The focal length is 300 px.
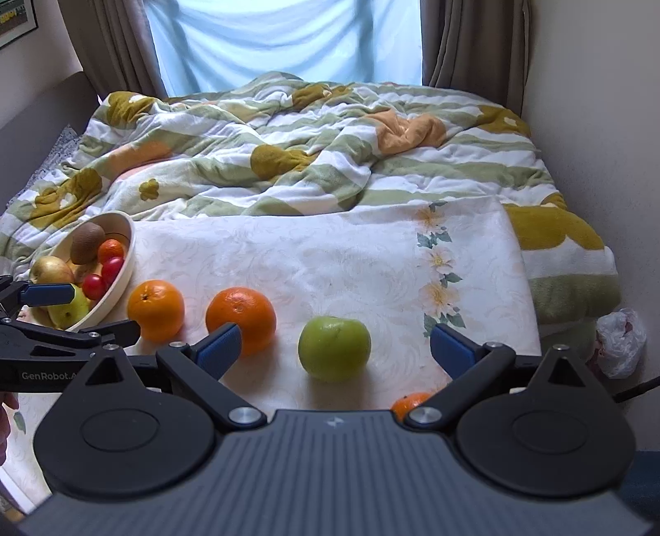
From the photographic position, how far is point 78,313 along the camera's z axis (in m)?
0.235

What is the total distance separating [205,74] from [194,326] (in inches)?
59.72

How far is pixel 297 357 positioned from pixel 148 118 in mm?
982

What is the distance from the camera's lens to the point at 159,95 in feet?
3.965

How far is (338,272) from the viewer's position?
28.7cm

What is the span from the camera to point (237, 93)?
1056mm

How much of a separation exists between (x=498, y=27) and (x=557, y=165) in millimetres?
605

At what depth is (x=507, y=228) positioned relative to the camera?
284 mm

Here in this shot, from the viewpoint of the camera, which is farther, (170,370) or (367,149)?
(367,149)

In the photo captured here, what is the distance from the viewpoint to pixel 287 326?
0.833ft

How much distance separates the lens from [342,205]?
0.604 m

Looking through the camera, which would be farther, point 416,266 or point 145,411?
point 416,266

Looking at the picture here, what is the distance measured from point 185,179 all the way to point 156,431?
2.537 feet

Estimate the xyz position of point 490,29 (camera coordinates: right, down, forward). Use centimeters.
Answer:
(61.7, -88.5, 85.0)

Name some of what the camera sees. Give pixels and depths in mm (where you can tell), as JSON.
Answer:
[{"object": "mandarin", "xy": [409, 403]}, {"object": "green apple", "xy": [334, 347], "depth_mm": 196}]

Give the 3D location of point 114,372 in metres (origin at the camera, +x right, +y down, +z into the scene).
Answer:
(-0.066, 0.036, 0.070)

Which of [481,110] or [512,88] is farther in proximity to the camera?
[512,88]

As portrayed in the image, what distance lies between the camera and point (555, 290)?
36.8 cm
